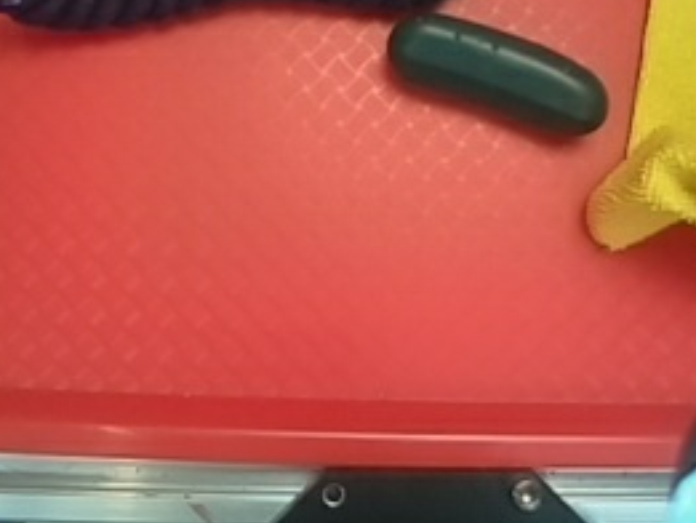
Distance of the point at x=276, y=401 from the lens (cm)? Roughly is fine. 29 centimetres.
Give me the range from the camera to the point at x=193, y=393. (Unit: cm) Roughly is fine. 29 centimetres.
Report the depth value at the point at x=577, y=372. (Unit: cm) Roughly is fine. 29 centimetres.
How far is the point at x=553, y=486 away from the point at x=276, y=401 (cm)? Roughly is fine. 9 centimetres.
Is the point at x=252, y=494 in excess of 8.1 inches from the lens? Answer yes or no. Yes.
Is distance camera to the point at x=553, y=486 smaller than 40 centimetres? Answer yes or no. Yes.
